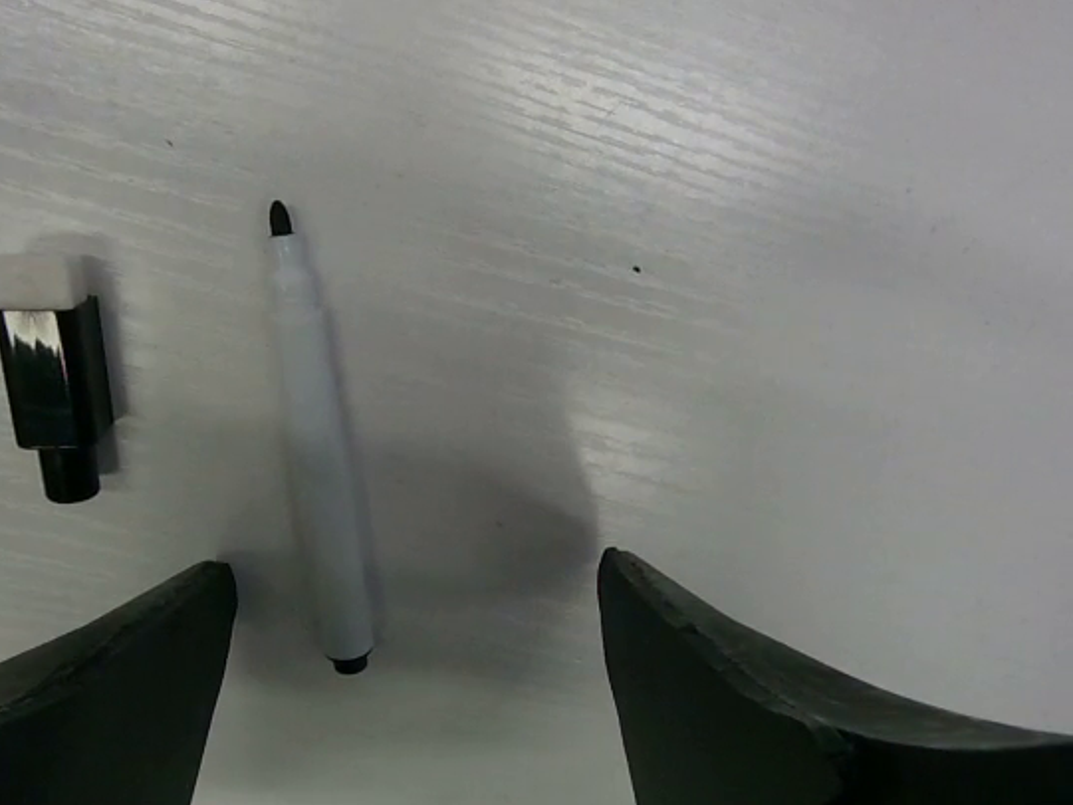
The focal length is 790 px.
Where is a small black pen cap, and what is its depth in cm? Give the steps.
Pixel: (48, 328)
Opposite edges: (38, 257), (73, 502)
Span in the image = √((73 − 38)² + (502 − 257)²) = 247 px
Physical span ≈ 4.0 cm
Depth = focal length × physical span ÷ span in the image = 790 × 4.0 ÷ 247 = 12.8 cm
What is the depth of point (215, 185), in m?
0.122
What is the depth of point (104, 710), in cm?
9.4
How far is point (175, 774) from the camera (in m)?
0.118
